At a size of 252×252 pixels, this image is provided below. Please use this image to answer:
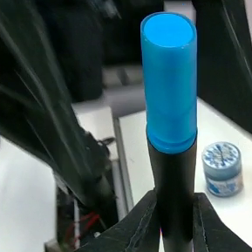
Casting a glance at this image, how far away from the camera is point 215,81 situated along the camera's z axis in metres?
0.183

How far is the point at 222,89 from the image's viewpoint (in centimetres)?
17.9

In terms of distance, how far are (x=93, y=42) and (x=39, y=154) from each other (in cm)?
6.8

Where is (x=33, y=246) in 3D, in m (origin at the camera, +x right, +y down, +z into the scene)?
(-0.154, 0.204, 0.597)

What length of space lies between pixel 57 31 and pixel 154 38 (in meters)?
0.101

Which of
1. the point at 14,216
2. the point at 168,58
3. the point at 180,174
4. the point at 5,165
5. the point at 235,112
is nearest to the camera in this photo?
the point at 168,58

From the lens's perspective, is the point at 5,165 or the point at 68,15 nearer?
the point at 68,15

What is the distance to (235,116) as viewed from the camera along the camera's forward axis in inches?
6.75

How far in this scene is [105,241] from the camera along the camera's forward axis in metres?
0.090

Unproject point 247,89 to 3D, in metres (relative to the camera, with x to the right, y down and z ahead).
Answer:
(0.058, -0.018, 0.160)

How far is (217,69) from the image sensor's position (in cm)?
17.9

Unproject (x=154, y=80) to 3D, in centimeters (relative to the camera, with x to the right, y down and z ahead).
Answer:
(0.8, -1.2, 9.4)

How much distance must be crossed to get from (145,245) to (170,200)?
0.031 meters

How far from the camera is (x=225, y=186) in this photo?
539 mm

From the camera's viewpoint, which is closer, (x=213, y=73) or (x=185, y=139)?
(x=185, y=139)

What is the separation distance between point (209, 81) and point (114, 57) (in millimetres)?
56

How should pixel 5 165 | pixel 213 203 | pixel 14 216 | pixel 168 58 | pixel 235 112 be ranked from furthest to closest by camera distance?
pixel 5 165 > pixel 14 216 > pixel 213 203 > pixel 235 112 > pixel 168 58

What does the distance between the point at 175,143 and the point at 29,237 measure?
57.3 cm

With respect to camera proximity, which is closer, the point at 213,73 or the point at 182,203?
the point at 182,203

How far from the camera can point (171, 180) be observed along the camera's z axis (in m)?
0.115

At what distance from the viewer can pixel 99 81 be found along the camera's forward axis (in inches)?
7.76

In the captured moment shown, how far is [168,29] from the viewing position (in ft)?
0.298

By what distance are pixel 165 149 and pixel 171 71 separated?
0.027 meters
